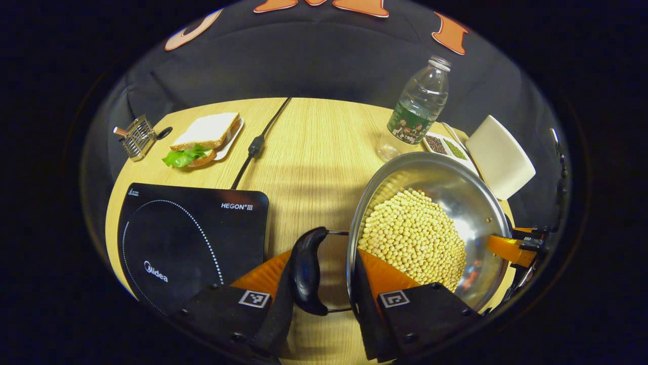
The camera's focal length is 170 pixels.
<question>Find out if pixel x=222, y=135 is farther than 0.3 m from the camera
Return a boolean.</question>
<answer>False</answer>
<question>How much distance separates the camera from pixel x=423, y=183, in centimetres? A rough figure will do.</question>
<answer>20 cm or so.</answer>
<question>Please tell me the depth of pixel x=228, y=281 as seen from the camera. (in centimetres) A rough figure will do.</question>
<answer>Depth: 10 cm.</answer>
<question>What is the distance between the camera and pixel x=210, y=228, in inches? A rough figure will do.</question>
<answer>I'd estimate 5 in.</answer>
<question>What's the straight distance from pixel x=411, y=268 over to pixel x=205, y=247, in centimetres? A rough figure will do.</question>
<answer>23 cm or so.</answer>
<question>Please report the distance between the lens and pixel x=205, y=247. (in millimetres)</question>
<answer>I'd estimate 116 mm.</answer>
